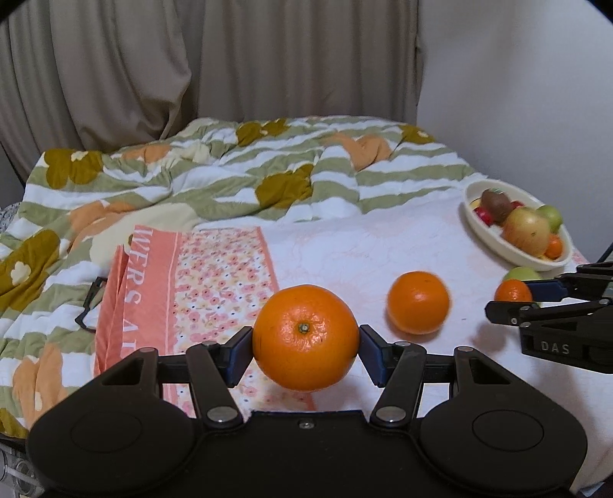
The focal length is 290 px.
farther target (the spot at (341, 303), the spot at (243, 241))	The spot at (243, 241).
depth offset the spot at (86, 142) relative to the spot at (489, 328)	66.1cm.
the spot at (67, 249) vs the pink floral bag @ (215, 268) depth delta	27.3cm.
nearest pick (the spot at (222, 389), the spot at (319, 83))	The spot at (222, 389).
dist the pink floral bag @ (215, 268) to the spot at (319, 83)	126.8cm.
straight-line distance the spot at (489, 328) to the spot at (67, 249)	90.9cm.
